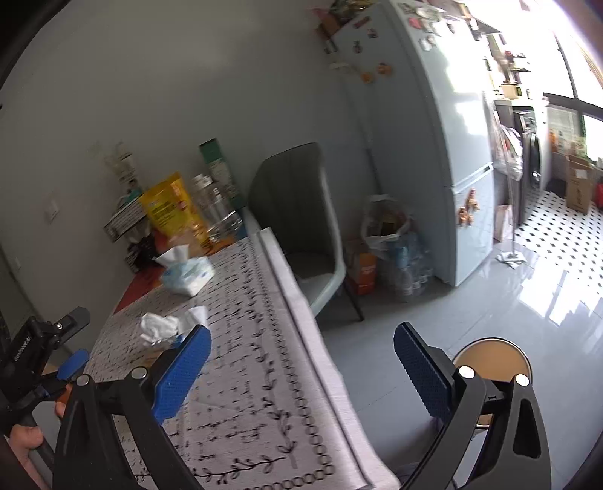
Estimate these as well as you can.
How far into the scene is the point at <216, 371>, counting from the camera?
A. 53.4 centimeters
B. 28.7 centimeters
B

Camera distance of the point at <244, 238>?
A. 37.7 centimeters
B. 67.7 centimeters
B

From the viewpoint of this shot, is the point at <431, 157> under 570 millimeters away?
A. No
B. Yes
A

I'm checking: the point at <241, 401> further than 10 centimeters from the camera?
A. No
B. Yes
B

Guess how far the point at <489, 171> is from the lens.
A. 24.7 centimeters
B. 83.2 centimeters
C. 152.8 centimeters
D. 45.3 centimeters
B

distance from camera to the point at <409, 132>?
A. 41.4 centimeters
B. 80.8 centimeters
B

